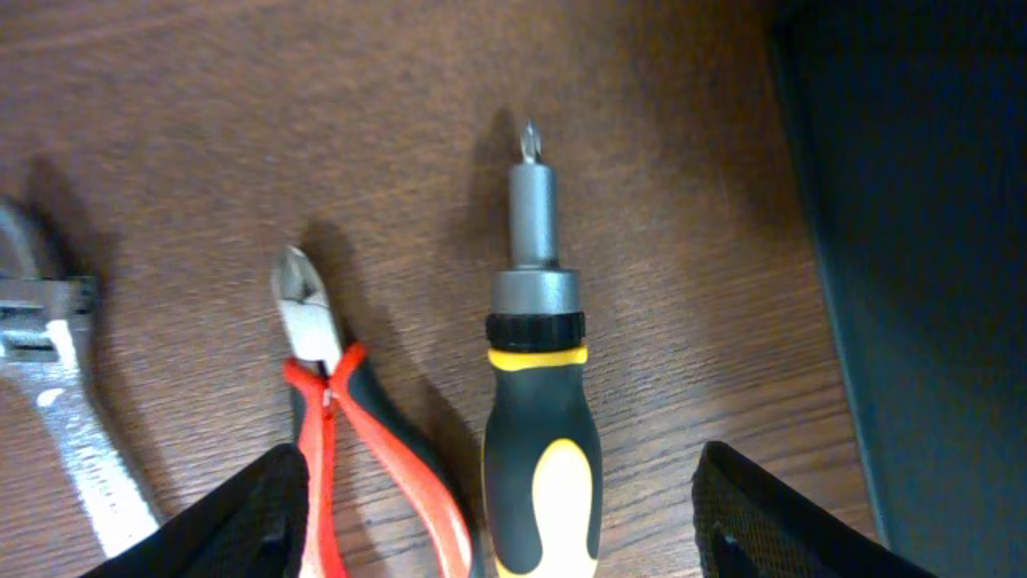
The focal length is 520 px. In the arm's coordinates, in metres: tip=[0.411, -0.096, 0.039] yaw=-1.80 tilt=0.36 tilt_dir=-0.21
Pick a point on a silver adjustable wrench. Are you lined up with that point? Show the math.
Silver adjustable wrench: at (48, 299)
Going straight down, the gripper lands at: (511, 425)
Gap right in the picture ≈ -0.116 m
Gap up in the picture ≈ 0.026 m
Picture right, in the arm's axes = (cos(yaw), sin(yaw)) = (cos(-1.80), sin(-1.80)) = (-0.227, -0.974)
Picture up, in the arm's axes = (-sin(yaw), cos(yaw)) = (0.974, -0.227)
Move = gap right × picture right + gap up × picture up = -0.116 × (-0.227, -0.974) + 0.026 × (0.974, -0.227) = (0.052, 0.107) m
Target = tip + move = (0.411, -0.096) + (0.052, 0.107) = (0.463, 0.011) m
Length of the move = √(0.052² + 0.107²) = 0.119 m
Lined up (within 0.02 m)? 0.119 ≥ 0.02, so no
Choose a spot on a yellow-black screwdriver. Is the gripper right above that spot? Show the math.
Yellow-black screwdriver: at (539, 455)
Going straight down, the gripper lands at: (511, 425)
Gap right in the picture ≈ 0.007 m
Gap up in the picture ≈ -0.007 m
Picture right, in the arm's axes = (cos(yaw), sin(yaw)) = (cos(-1.80), sin(-1.80)) = (-0.227, -0.974)
Picture up, in the arm's axes = (-sin(yaw), cos(yaw)) = (0.974, -0.227)
Move = gap right × picture right + gap up × picture up = 0.007 × (-0.227, -0.974) + (-0.007) × (0.974, -0.227) = (-0.008, -0.005) m
Target = tip + move = (0.411, -0.096) + (-0.008, -0.005) = (0.403, -0.101) m
Length of the move = √((-0.008)² + (-0.005)²) = 0.009 m
Lined up (within 0.02 m)? 0.009 < 0.02, so yes
